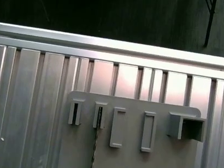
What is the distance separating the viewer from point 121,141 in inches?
12.72

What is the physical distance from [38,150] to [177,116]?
0.217 metres

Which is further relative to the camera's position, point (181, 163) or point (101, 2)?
point (101, 2)

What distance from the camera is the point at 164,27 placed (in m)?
1.201

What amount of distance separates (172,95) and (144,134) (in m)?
0.077

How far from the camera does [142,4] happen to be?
47.54 inches

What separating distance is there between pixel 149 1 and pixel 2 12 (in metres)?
0.808

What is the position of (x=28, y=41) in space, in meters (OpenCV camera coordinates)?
(-0.134, -0.069, 0.341)

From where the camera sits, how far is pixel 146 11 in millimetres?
1204

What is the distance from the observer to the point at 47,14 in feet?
3.814

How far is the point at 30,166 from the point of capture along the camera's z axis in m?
0.325

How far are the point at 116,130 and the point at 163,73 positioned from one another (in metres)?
0.121

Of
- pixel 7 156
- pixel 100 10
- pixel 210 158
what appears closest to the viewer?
pixel 7 156

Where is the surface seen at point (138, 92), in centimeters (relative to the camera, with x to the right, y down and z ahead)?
(4.2, 1.4, 35.0)

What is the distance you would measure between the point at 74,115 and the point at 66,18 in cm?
95.6

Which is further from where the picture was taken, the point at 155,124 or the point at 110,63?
the point at 110,63

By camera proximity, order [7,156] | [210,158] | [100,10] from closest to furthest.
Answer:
1. [7,156]
2. [210,158]
3. [100,10]

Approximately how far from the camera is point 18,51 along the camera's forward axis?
34.3 centimetres

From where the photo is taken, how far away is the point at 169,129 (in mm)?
337

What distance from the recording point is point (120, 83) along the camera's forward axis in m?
0.346

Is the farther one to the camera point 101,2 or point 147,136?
point 101,2

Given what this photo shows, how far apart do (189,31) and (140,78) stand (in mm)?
971

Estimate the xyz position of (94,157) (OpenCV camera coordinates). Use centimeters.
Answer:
(-2.6, 11.3, 32.7)
